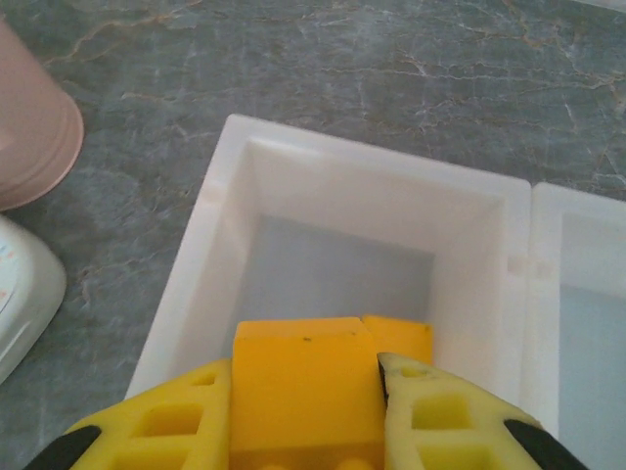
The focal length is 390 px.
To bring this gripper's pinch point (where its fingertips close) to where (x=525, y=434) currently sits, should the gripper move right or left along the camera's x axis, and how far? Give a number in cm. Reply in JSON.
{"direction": "right", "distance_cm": 3.2}

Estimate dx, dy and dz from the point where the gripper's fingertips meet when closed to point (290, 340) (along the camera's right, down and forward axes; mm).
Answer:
(-5, -12, -10)

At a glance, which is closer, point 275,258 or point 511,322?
point 511,322

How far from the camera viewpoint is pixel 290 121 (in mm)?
242

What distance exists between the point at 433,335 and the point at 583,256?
75mm

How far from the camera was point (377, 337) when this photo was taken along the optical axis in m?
0.167

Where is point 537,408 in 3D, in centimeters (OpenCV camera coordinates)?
(7.2, 5.4, 11.9)

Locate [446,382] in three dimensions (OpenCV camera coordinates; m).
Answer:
(0.027, 0.029, 0.076)

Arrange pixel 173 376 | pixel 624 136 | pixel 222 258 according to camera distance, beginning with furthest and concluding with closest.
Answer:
pixel 624 136
pixel 222 258
pixel 173 376

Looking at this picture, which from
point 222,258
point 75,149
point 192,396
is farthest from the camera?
point 75,149

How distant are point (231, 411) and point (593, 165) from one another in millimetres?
270

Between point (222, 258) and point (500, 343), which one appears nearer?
point (500, 343)

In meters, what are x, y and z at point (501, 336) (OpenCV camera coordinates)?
(0.064, 0.033, 0.127)

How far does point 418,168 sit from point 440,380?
8.9 cm

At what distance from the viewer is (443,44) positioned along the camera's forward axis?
0.268m

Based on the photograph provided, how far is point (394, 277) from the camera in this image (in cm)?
20.8

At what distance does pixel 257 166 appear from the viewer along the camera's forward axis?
0.529 feet

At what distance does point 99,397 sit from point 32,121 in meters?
0.140

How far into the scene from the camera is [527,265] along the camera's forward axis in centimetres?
13.4

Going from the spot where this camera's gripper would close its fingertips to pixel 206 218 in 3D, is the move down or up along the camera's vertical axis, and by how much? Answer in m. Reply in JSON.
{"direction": "up", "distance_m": 0.041}

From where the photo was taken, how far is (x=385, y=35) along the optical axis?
0.268 metres

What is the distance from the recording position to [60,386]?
0.188m

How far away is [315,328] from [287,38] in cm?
23.6

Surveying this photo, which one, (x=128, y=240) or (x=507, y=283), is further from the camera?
(x=128, y=240)

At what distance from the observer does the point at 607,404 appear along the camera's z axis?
0.629ft

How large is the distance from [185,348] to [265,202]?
0.291ft

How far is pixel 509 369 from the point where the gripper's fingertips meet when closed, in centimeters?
7.1
